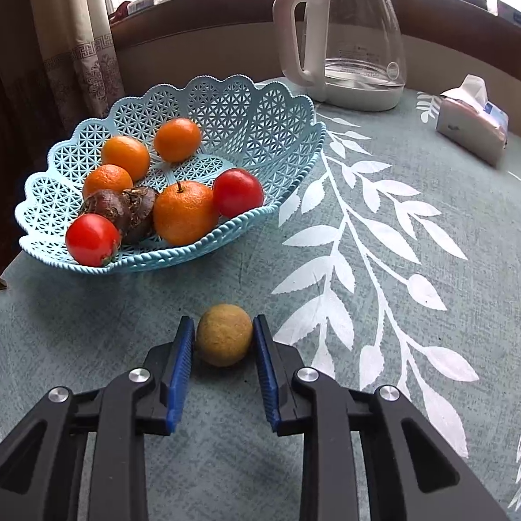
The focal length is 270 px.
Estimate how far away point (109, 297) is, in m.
0.152
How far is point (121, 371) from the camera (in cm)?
12.2
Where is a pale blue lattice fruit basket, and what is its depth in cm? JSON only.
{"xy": [266, 131], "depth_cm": 20.0}
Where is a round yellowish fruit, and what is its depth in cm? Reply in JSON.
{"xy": [224, 332], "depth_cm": 10.8}
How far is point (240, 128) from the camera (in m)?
0.218
